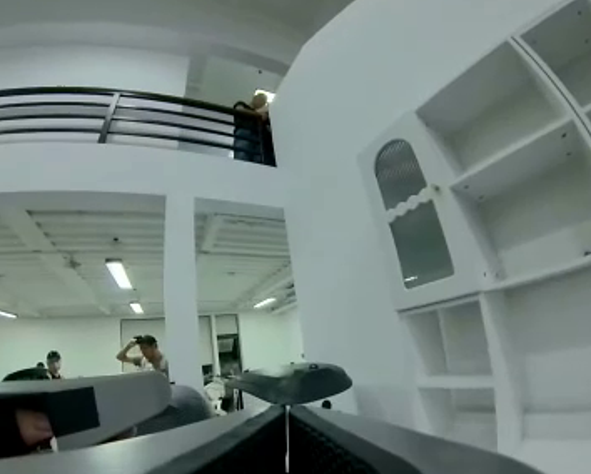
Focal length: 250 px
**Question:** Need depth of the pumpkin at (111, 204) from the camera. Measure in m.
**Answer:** I can't spot any pumpkin.

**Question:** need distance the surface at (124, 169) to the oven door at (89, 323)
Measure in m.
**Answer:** I don't see the oven door anywhere in the frame.

